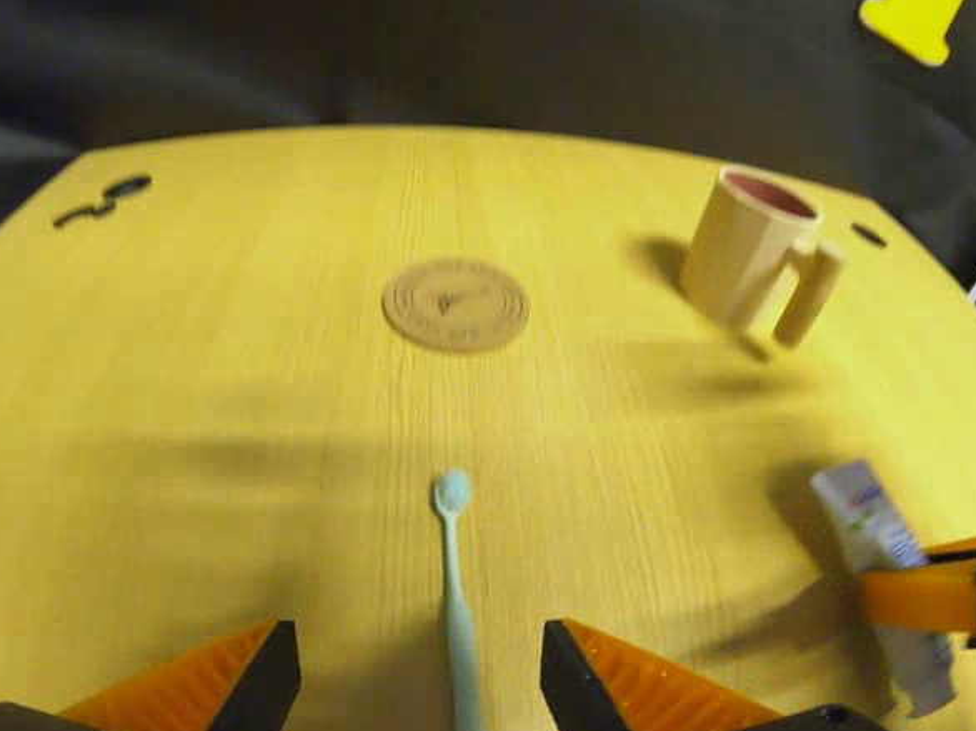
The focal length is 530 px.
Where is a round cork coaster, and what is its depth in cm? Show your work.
Position in the image: (452, 302)
Endpoints: (383, 305), (527, 305)
Span in the image = 527 - 383 = 144 px
Actual span ~ 9.1 cm
Depth = focal length * actual span / span in the image = 530 * 9.1 / 144 = 33.5 cm
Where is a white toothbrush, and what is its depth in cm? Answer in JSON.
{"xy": [452, 488], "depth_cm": 23.8}
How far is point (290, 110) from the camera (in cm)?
49.1
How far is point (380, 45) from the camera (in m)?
0.424
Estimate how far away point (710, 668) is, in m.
0.175
